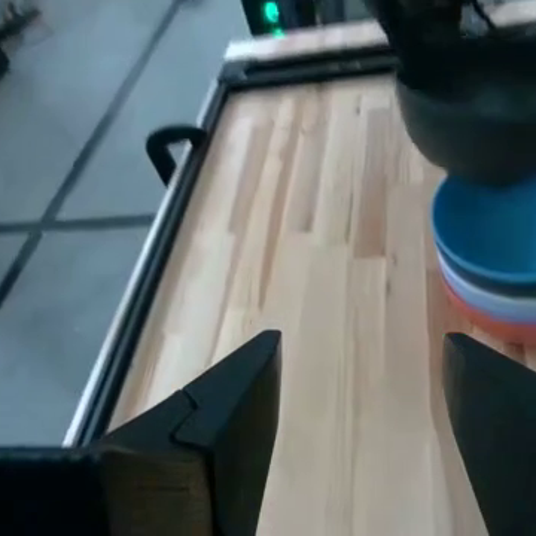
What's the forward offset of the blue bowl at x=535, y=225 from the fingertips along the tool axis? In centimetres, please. 32.4 centimeters
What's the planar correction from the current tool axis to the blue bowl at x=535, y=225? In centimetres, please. Right 17.6 centimeters, down 5.2 centimeters
